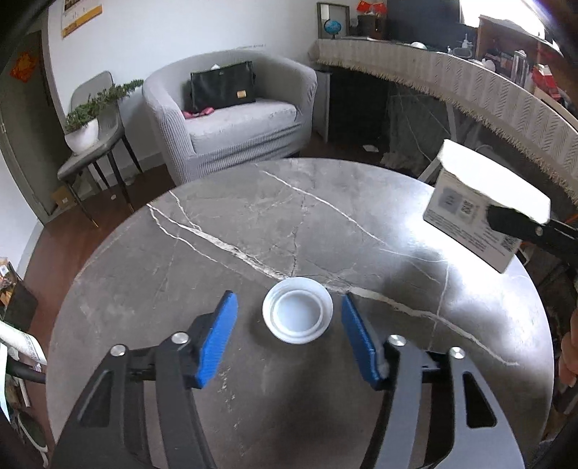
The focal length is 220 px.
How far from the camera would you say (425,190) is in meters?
0.202

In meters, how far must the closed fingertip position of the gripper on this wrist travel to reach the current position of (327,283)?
0.030

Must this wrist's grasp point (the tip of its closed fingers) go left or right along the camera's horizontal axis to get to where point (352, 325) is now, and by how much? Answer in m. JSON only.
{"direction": "right", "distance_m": 0.030}

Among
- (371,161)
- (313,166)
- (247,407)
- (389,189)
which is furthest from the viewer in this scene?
(371,161)

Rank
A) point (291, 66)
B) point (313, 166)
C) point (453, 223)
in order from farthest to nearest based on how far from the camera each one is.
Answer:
point (291, 66)
point (313, 166)
point (453, 223)

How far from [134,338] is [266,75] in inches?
44.83

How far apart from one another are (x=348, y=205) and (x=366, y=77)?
1.357 m

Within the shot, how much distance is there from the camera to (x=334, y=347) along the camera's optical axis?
11.5cm

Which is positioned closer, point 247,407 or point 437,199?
point 247,407

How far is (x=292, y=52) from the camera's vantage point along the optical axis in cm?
103.7

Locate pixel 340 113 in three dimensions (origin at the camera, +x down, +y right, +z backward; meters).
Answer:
(-0.790, 0.331, -1.206)

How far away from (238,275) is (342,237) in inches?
3.22

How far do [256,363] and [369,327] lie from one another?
0.067 meters

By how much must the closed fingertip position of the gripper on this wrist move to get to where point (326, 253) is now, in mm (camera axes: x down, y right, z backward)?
(-25, 28, -27)

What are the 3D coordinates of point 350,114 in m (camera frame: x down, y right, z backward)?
(-0.796, 0.405, -1.220)

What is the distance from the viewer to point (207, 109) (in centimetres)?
85.9

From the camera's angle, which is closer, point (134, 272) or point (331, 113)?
point (134, 272)

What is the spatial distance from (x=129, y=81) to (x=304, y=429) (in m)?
1.561

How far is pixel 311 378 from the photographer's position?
4.11 inches

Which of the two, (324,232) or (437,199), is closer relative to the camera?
(437,199)

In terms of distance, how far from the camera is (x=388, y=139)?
1345mm

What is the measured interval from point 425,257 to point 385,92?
4.882 ft

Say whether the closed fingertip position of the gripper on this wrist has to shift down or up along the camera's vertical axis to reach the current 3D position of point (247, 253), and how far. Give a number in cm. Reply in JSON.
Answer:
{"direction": "up", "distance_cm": 2.4}

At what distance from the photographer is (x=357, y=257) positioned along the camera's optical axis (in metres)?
0.154

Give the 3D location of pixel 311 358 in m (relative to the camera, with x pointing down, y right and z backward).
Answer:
(0.067, 0.013, -0.112)

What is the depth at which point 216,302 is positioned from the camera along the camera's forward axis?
13.6 cm

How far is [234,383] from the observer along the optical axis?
4.06 inches
